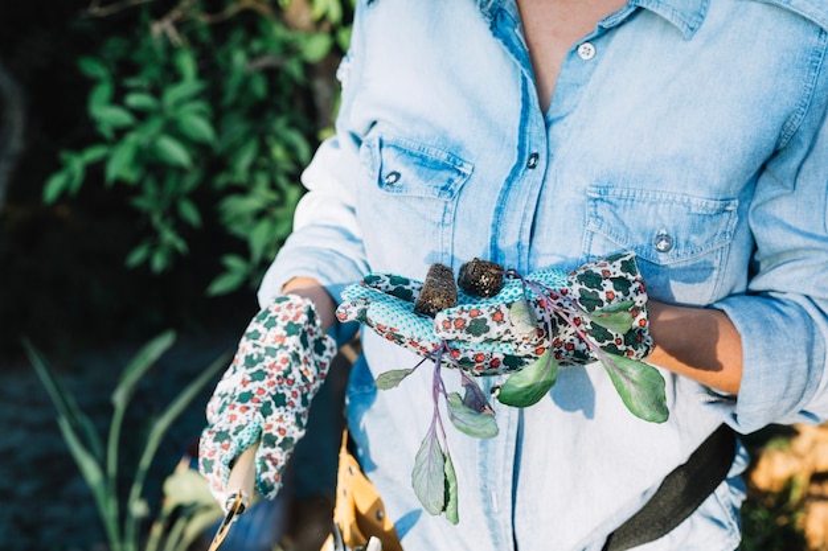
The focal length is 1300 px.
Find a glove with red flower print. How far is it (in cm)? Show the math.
Location: (512, 316)
Edge pixels: (340, 319), (644, 313)
Size in pixels = √((644 − 340)² + (319 − 313)²) = 304 px
Actual size ≈ 23.5 cm
Distance = focal length × actual size / size in pixels = 1300 × 23.5 / 304 = 100.5 cm
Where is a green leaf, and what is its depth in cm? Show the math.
Location: (430, 475)
Edge pixels: (429, 431), (431, 513)
Size in pixels = √((431 − 429)² + (513 − 431)²) = 82 px
Actual size ≈ 6.1 cm
Distance = focal length × actual size / size in pixels = 1300 × 6.1 / 82 = 96.7 cm
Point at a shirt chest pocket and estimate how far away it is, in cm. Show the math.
Location: (665, 238)
Edge pixels: (589, 206), (724, 263)
Size in pixels = √((724 − 589)² + (263 − 206)²) = 147 px
Actual size ≈ 12.1 cm
Distance = focal length × actual size / size in pixels = 1300 × 12.1 / 147 = 107.0 cm
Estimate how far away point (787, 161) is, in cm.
105.4
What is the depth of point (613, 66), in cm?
108.0
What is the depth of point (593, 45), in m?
1.092
